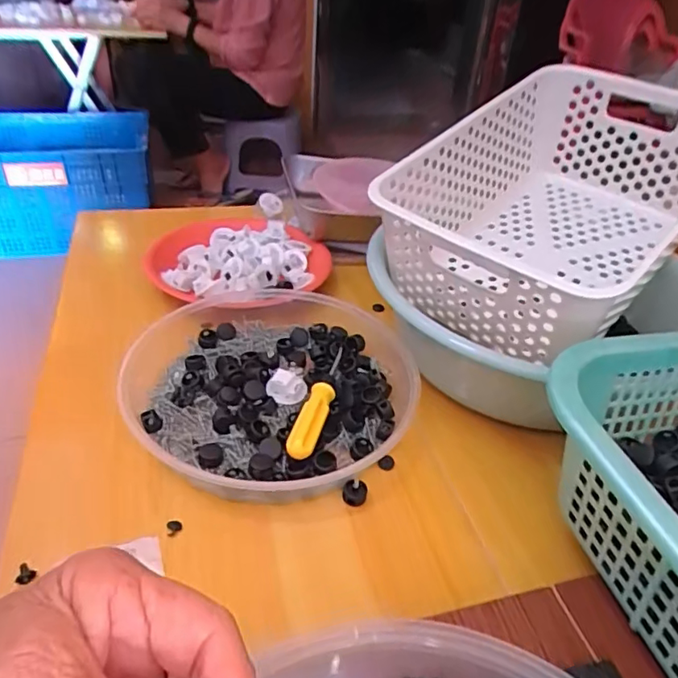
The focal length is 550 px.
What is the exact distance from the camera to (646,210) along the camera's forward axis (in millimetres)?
563

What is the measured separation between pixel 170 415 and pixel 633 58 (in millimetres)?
2629

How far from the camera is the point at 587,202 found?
58.3 centimetres

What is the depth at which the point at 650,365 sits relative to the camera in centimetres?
34.2

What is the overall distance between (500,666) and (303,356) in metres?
0.312

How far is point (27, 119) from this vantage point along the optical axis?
5.375 ft

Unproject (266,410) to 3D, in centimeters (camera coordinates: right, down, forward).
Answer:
(-5.8, 5.6, 43.1)

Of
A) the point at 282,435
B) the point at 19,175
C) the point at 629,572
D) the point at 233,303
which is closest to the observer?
the point at 629,572

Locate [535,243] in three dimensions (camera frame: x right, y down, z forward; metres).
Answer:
(0.199, -0.097, 0.552)

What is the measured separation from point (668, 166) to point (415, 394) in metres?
0.361

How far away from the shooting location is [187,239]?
25.18 inches

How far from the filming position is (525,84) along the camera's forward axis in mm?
548

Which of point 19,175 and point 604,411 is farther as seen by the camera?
point 19,175

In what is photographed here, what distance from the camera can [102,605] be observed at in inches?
6.32

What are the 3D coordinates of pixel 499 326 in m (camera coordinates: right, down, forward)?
(0.126, -0.010, 0.427)

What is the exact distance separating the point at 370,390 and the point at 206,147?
187.3 cm

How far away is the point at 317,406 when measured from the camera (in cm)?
42.4

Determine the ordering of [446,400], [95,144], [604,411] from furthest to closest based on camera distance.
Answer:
[95,144]
[446,400]
[604,411]

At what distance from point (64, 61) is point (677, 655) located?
6.485 feet

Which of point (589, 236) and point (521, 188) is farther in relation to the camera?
point (521, 188)

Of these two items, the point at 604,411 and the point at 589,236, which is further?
the point at 589,236

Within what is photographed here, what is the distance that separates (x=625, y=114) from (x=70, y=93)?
1.782 metres

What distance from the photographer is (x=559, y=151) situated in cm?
60.6
